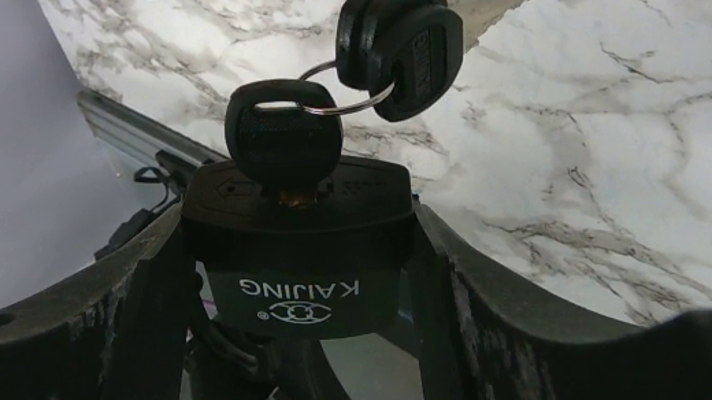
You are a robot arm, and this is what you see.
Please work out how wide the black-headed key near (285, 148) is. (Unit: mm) 27 millimetres
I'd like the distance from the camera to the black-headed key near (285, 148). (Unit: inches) 5.0 inches
